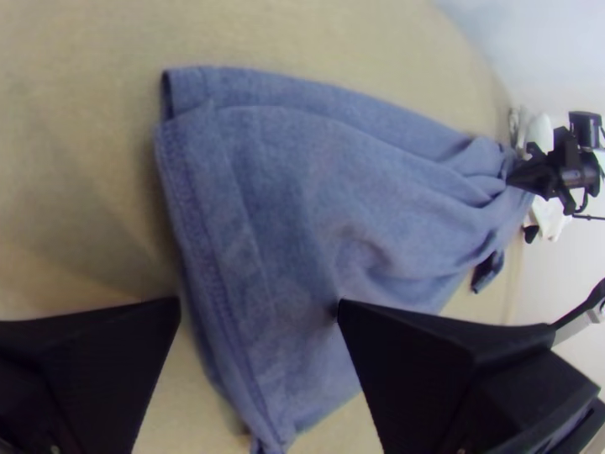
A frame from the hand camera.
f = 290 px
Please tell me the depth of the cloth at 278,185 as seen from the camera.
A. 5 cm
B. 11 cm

B

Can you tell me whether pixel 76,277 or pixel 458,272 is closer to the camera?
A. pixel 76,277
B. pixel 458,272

A

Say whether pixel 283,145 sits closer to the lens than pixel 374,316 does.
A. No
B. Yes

A

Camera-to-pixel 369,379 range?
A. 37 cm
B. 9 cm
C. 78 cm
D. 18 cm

B

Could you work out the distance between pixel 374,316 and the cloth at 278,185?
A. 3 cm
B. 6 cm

B

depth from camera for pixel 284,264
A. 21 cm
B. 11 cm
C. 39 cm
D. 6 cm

B

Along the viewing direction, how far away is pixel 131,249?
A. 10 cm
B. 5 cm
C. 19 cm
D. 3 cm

A

